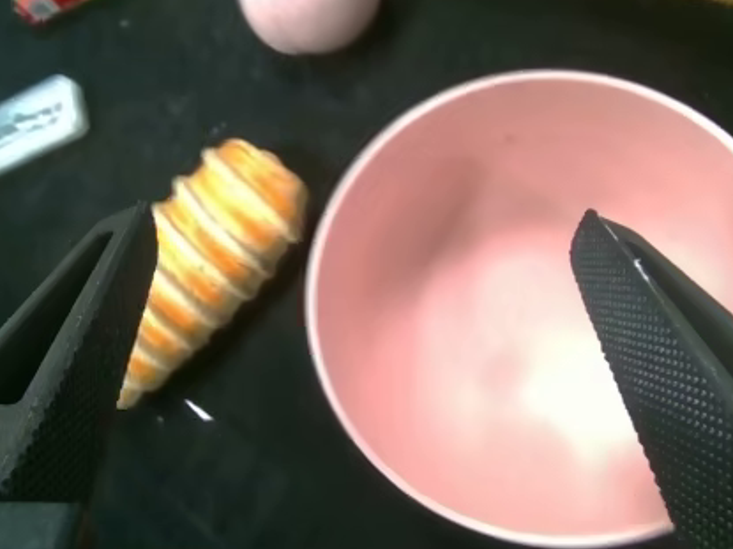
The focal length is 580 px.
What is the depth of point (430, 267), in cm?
24.5
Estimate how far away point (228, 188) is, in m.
0.267
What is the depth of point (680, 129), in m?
0.181
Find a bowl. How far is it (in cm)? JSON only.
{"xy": [555, 285], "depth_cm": 24.2}
